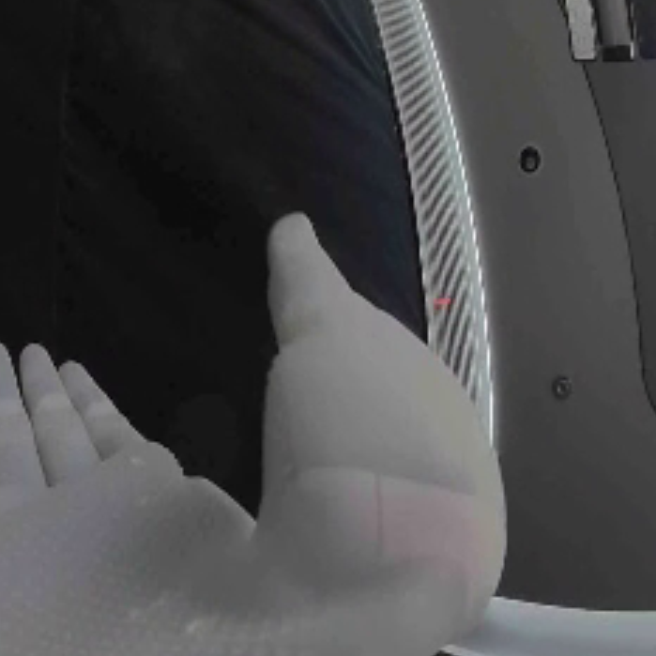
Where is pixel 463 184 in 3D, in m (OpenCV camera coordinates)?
(0.576, -0.443, 1.529)

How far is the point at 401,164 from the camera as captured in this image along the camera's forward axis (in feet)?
5.30

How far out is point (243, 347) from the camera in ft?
2.50

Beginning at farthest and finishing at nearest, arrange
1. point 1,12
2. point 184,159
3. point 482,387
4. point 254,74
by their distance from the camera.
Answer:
point 482,387
point 254,74
point 184,159
point 1,12

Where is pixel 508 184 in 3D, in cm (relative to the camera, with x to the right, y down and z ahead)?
(73.2, -41.3, 143.4)

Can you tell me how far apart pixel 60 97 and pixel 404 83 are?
4.920 feet

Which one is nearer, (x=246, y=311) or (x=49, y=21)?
(x=49, y=21)

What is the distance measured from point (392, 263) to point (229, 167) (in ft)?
2.61

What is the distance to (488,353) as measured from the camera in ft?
4.99

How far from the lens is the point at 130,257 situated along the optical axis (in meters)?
0.56

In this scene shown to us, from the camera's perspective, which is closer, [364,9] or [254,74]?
[254,74]

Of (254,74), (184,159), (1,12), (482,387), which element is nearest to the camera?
(1,12)

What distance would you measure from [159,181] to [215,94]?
10.10 inches

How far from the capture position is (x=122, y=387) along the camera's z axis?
0.54 meters

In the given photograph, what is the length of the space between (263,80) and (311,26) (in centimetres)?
40.5

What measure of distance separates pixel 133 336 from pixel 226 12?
71.8 centimetres

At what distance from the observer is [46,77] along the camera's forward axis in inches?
17.30

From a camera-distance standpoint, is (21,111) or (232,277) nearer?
(21,111)

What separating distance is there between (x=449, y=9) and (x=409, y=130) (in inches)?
18.79

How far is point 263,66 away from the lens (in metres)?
0.91

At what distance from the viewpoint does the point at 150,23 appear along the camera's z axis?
621mm

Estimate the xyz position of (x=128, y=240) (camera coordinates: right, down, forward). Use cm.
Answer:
(-32.8, -11.5, 56.1)

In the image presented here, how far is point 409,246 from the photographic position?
5.196 ft
